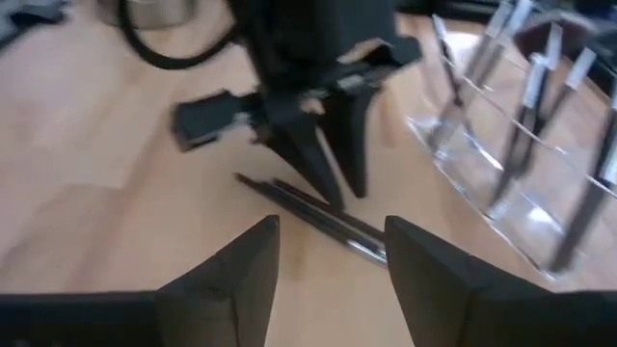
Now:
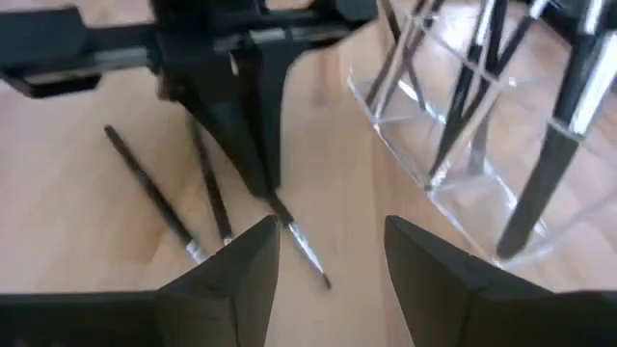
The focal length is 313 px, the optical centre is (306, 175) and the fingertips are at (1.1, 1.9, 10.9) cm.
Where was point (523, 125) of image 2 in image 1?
[561, 167]
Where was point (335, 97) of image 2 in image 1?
[400, 140]
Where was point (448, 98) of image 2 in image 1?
[498, 146]
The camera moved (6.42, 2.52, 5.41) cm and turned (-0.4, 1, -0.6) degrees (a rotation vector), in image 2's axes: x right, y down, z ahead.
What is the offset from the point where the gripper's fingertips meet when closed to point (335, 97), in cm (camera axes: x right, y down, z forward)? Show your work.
Same point in image 1: (400, 140)
Lens distortion: small
With the camera's turn undone = (400, 140) rotated by (0.4, -1, 0.6) degrees = (395, 139)
Disparity in x = 395 - 335 = 60 px
Pixels from centre = 395 - 306 = 89 px
Depth = (focal length * move right - pixels from centre * move ahead) / disparity = (313 * 6.42 - 89 * 5.41) / 60 = (2009.46 - 481.49) / 60 = 1527.97 / 60 = 25.5 cm
Right of the camera = (x - centre x) * depth / focal length = (335 - 306) * 25.5 / 313 = 2.4 cm
Down from the camera = (y - centre y) * depth / focal length = (97 - 175) * 25.5 / 313 = -6.4 cm
Offset = (right, down, depth) - fingertips = (2.4, -6.4, 25.5) - (1.1, 1.9, 10.9) = (1.3, -8.3, 14.6) cm
Is that point where the fingertips would close? no
